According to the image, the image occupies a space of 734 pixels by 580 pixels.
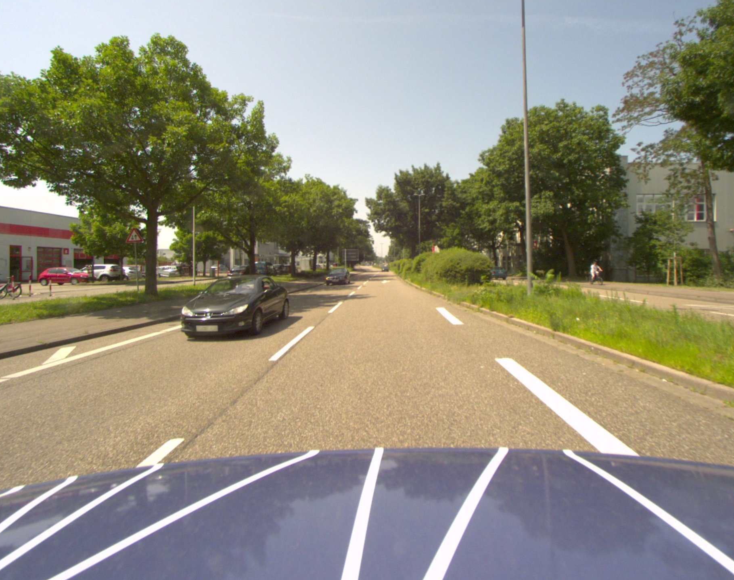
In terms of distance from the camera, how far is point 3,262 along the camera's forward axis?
35115 mm

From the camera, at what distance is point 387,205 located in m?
45.6

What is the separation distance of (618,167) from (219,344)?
42193 mm

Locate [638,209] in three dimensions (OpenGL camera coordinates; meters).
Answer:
(29.83, 8.82, -38.45)

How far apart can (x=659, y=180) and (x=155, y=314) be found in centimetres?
4821

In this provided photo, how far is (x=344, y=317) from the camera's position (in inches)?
463

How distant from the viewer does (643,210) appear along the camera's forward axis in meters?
33.9

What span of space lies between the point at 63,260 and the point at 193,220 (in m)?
29.3

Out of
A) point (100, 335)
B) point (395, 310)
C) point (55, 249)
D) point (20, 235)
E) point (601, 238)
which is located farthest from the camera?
point (55, 249)

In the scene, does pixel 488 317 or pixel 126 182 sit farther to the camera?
pixel 126 182

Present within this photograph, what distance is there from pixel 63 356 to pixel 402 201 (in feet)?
141

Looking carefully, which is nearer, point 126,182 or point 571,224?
point 126,182

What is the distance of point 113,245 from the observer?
29143 millimetres

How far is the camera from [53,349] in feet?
26.9

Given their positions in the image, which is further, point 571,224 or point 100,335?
point 571,224

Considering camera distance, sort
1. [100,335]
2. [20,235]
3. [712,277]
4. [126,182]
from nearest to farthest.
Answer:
[100,335]
[126,182]
[712,277]
[20,235]

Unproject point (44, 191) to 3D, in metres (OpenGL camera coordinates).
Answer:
(-11.42, 3.55, -13.31)

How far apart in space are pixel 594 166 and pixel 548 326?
1209 inches

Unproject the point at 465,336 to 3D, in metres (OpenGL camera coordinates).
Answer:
(2.22, -1.01, -8.15)

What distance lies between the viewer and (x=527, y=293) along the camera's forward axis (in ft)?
40.1

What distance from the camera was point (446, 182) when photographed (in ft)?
144

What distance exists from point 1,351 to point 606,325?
12222 millimetres

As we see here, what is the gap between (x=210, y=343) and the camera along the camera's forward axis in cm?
821
